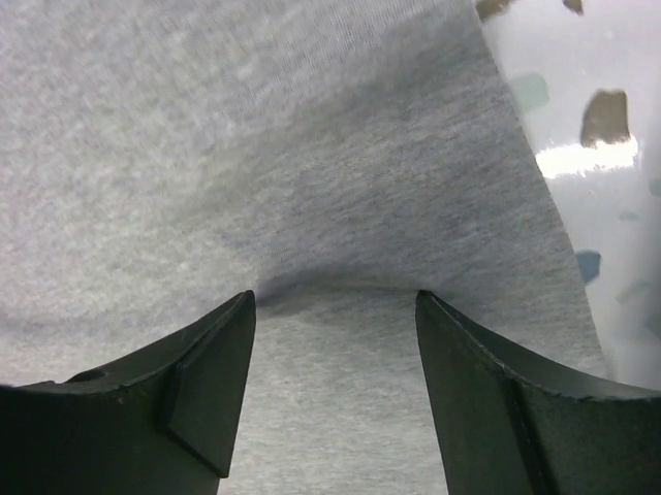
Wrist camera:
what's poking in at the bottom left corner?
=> a black gripper finger
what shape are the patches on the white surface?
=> They're irregular, angular blobs, like terrazzo chips.
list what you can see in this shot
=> A grey piece of fabric, a white speckled surface under it, and two black gripper fingers.
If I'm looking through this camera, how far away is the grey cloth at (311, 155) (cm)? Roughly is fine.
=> 14 cm from the camera.
